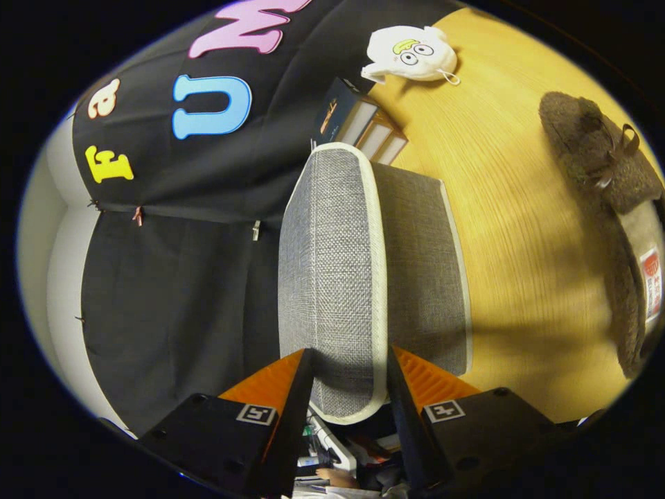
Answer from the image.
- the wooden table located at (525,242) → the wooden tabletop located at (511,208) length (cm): 5
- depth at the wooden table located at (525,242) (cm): 16
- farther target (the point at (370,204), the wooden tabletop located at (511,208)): wooden tabletop located at (511,208)
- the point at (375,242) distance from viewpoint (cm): 14
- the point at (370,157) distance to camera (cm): 37
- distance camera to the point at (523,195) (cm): 16
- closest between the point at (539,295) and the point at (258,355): point at (539,295)
